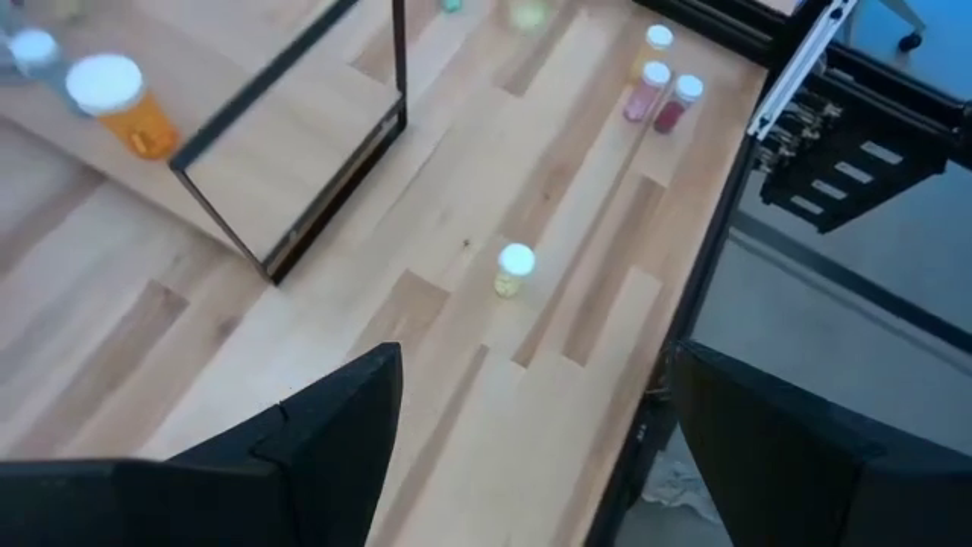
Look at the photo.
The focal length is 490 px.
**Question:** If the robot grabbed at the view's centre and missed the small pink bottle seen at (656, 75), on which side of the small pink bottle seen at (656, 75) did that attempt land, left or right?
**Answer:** left

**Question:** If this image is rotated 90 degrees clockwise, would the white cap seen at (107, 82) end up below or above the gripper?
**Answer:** above

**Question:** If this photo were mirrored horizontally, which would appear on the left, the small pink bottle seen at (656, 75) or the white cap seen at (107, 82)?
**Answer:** the small pink bottle

